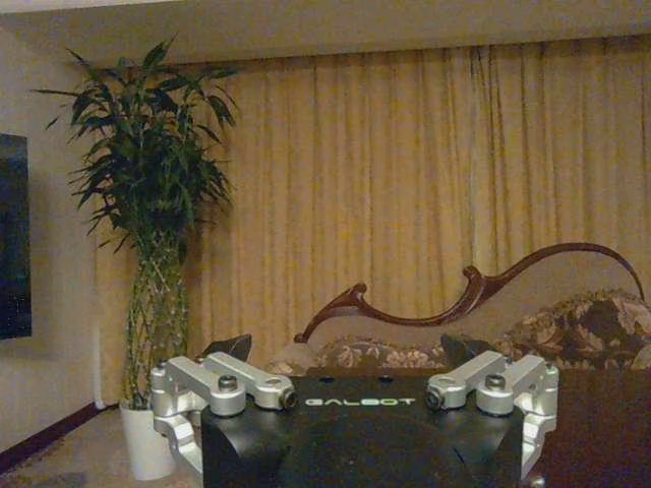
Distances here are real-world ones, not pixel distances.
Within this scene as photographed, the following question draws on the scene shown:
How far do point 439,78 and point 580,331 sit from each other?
1709 millimetres

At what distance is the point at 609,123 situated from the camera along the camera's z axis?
8.061ft

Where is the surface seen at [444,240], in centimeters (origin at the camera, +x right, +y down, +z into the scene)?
(73.3, -5.4, 251.1)

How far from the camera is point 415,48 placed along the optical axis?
2.526m

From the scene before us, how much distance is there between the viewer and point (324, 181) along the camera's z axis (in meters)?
2.592

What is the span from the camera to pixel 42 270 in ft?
7.514

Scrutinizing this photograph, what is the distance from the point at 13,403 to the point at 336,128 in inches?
93.82

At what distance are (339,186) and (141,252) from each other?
49.08 inches

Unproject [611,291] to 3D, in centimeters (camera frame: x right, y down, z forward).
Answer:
(122.5, 18.3, 170.7)

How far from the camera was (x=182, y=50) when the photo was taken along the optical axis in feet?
7.992

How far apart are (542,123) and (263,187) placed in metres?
1.813

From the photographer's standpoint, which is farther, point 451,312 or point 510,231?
point 510,231

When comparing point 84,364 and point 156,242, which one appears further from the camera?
point 84,364

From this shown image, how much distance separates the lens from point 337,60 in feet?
8.530

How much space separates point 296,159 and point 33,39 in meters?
1.592

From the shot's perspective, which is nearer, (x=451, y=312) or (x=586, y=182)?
(x=451, y=312)

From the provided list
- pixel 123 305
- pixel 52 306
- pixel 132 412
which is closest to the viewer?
pixel 132 412

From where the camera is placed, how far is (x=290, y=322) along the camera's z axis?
2.632m

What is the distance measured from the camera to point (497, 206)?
248.3 centimetres

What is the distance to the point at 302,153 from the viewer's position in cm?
260.6

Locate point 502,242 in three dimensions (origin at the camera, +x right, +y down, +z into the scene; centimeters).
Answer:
(109.2, -4.0, 247.6)

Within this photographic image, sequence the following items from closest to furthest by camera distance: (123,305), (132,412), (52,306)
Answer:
(132,412)
(52,306)
(123,305)

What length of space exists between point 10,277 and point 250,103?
65.51 inches
